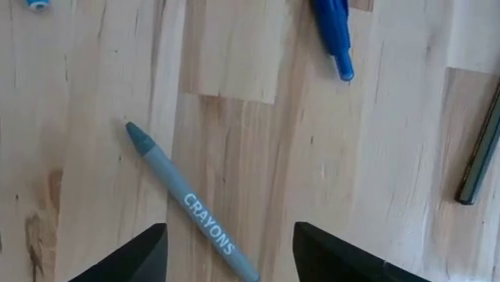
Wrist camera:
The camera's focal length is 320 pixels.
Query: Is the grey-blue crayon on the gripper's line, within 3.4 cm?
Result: yes
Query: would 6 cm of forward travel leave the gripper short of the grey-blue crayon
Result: no
